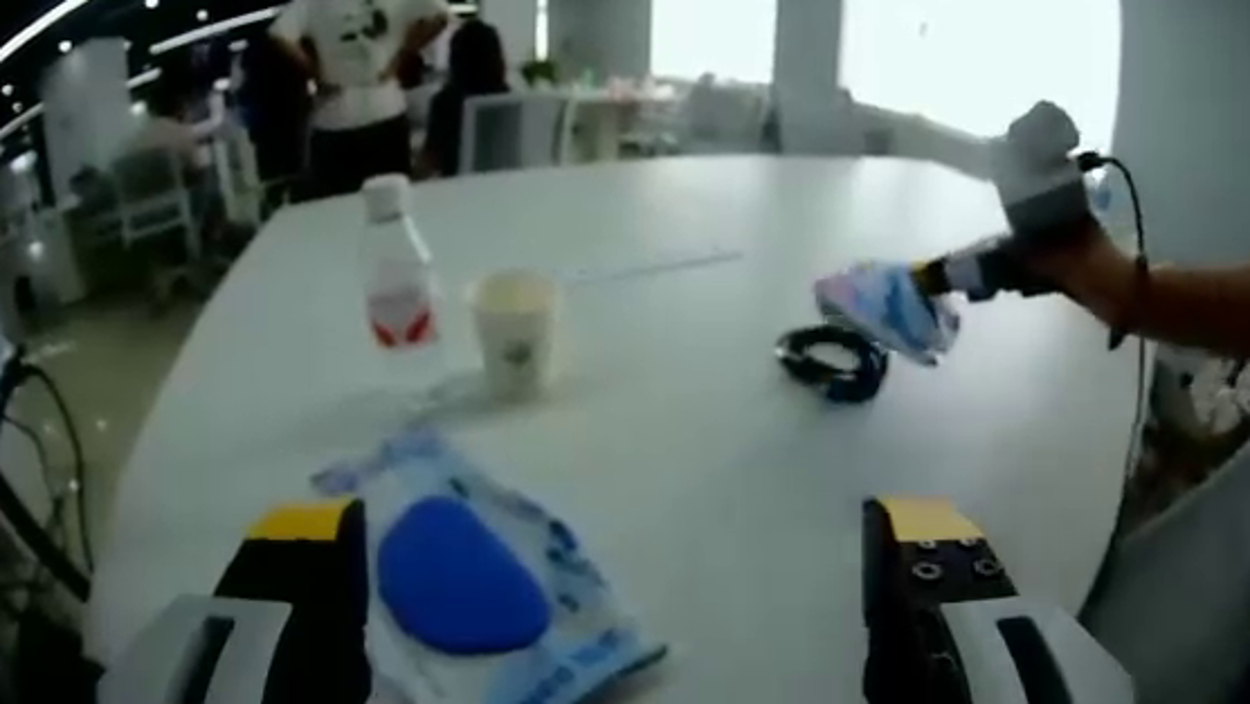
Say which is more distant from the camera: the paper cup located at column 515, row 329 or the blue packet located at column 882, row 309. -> The paper cup
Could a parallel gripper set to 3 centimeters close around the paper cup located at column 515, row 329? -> Nope
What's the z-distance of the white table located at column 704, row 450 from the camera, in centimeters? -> 31.4 centimeters
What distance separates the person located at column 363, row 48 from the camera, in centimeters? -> 137.2 centimeters
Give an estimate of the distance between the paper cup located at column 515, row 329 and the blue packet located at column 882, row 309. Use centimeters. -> 24.5 centimeters
